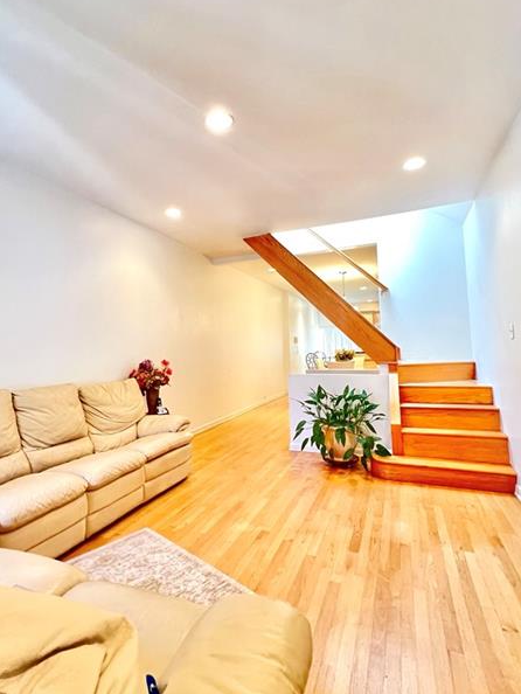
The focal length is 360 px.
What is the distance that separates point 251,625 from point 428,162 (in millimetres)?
3257

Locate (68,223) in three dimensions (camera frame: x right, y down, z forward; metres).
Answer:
(-1.76, -1.14, 3.10)

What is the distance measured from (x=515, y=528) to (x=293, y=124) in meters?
2.98

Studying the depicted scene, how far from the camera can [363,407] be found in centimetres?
377

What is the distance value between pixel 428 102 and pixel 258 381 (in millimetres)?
5544

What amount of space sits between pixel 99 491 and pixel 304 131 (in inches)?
110

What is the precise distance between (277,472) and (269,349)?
4.27m

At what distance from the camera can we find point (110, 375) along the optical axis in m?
3.59

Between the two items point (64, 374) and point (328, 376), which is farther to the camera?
point (328, 376)

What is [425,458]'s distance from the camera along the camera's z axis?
11.3ft

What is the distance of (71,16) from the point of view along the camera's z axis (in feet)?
4.67

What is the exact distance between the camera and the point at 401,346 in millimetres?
5472

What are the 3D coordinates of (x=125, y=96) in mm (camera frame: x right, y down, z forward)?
(-774, -1436, 1901)

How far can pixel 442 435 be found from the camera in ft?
11.3

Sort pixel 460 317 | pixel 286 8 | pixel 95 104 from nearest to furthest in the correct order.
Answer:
pixel 286 8 < pixel 95 104 < pixel 460 317

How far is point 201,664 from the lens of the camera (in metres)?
0.73

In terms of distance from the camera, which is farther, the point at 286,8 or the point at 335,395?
the point at 335,395

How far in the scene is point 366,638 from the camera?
1.63m

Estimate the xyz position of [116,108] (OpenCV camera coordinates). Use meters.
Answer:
(-0.86, -1.43, 1.99)

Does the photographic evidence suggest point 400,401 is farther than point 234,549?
Yes

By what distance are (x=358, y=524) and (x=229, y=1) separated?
303 cm

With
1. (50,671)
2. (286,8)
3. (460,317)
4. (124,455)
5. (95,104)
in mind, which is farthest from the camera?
(460,317)

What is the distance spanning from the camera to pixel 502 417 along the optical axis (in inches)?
132
